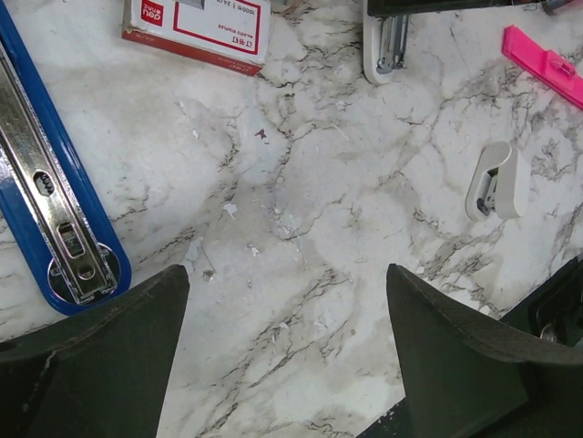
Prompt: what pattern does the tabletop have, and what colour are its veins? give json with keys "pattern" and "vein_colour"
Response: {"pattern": "marble", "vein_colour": "grey"}

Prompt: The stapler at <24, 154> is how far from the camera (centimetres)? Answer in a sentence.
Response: The camera sees the stapler at <24, 154> at a depth of 14.9 cm.

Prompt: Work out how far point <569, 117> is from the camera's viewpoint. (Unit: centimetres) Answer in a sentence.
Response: The photo places point <569, 117> at a depth of 40.7 cm.

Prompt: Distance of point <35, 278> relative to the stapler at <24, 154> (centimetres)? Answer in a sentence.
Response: A straight line from the stapler at <24, 154> to point <35, 278> would be 5.5 cm long.

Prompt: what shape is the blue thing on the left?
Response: it's a long, narrow bar with a rounded end.

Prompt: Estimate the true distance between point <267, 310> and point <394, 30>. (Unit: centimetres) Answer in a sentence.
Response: Measured point to point, point <267, 310> and point <394, 30> are 19.3 cm apart.

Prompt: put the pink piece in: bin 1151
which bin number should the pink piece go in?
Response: bin 1151

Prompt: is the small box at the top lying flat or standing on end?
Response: lying flat

